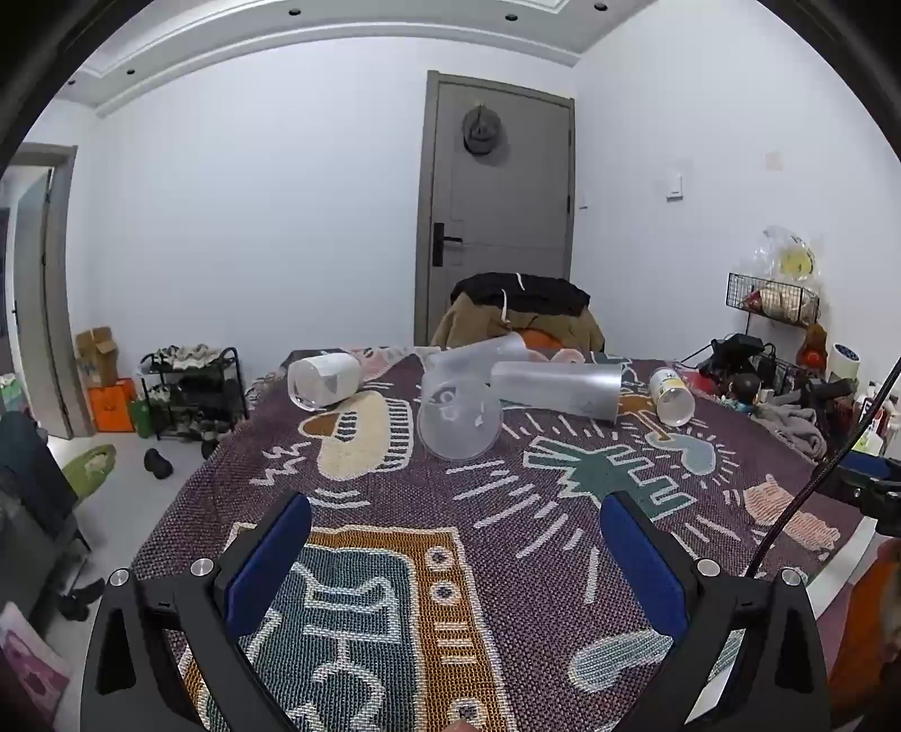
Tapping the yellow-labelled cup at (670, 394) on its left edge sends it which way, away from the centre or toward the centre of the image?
Away from the centre.
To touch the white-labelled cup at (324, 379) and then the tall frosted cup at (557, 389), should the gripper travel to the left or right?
Right.
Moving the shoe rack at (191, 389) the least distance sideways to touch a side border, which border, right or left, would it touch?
Left.
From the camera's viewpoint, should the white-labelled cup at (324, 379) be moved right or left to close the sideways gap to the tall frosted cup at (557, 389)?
Right.
